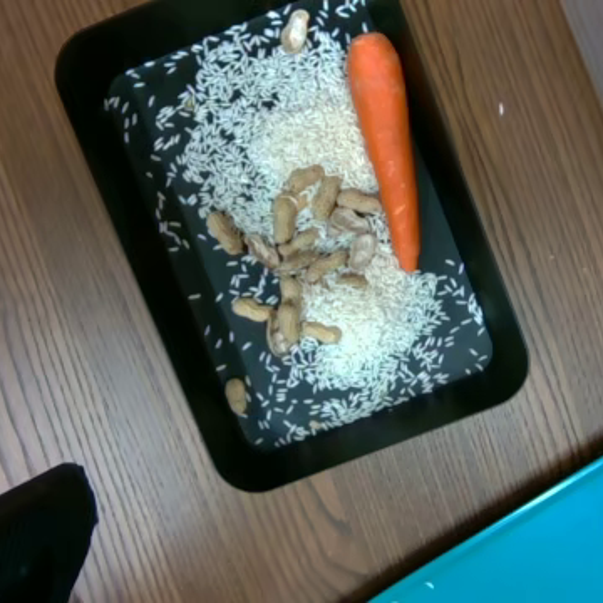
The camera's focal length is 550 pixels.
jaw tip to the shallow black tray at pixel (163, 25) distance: 0.301 m.
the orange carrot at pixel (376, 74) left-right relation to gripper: Right.
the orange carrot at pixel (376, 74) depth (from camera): 0.294 m.
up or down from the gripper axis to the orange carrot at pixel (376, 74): Up.
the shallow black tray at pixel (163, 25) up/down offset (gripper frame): Up: 0.078 m.
